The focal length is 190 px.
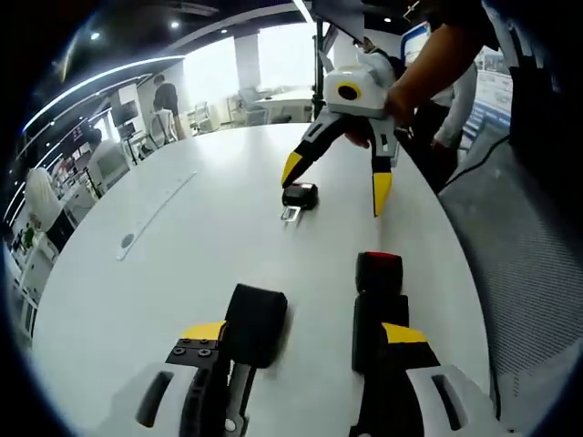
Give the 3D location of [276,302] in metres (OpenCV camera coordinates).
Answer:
(-0.021, 0.062, 0.163)

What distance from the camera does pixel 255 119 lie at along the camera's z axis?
198.9cm

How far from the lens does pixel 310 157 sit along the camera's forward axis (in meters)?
0.239

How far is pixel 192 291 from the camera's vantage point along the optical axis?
0.660ft

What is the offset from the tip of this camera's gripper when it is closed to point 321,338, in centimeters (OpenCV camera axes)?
(1.6, 4.2, 4.8)

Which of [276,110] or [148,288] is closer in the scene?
[148,288]

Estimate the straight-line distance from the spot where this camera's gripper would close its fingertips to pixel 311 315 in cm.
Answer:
7.0

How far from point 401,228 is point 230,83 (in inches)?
189.91

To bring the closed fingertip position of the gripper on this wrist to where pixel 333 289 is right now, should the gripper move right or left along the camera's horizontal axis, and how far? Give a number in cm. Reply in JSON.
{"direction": "right", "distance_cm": 3.3}

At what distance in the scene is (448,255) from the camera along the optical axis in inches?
8.48

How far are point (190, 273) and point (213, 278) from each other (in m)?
0.038

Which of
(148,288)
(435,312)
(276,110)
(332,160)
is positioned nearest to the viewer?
(435,312)

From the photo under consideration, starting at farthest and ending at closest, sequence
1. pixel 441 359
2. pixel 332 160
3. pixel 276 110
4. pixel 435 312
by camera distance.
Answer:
1. pixel 276 110
2. pixel 332 160
3. pixel 435 312
4. pixel 441 359

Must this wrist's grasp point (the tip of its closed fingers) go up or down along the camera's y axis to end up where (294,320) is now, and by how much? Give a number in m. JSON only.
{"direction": "down", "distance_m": 0.028}

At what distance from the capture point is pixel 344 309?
18.3 cm

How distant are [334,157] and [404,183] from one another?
6.77 inches

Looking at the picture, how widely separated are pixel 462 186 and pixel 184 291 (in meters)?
0.469

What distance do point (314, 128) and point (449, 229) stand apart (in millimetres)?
264

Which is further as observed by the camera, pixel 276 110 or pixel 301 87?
pixel 301 87

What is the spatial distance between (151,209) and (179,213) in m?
0.107

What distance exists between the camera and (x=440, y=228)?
25.3cm

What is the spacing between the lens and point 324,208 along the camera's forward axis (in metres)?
0.296

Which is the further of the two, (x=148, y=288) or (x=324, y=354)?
(x=148, y=288)

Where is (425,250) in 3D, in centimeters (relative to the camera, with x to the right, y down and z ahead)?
(17.4, 2.5, 22.6)

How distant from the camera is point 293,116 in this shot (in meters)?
2.093

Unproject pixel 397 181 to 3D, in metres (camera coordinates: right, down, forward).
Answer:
(0.198, -0.105, 0.349)

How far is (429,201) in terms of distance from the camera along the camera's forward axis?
0.987 ft
